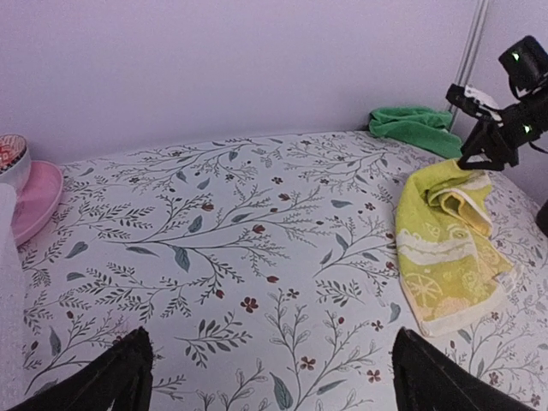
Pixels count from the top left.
- the surface at (148, 16) distance to camera: 35.4 cm.
- the surface at (356, 55) distance to camera: 53.6 cm.
- the surface at (368, 89) distance to camera: 60.2 cm.
- the surface at (522, 215) distance to camera: 45.4 cm.
- the surface at (418, 306) distance to camera: 27.6 cm.
